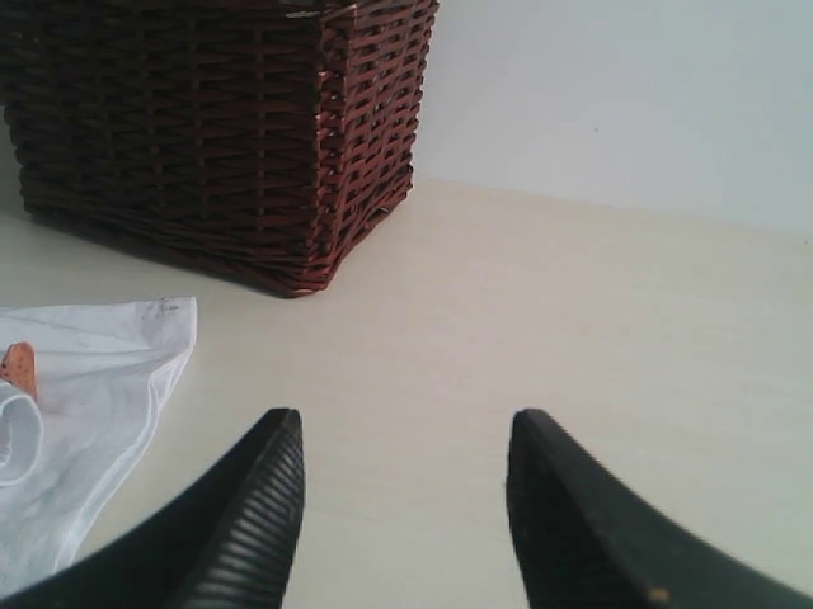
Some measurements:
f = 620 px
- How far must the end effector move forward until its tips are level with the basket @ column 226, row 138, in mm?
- 318 mm
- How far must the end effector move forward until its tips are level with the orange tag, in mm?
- 206 mm
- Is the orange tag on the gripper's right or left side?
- left
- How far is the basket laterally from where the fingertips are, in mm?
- left by 112 mm
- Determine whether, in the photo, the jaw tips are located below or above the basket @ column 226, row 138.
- below
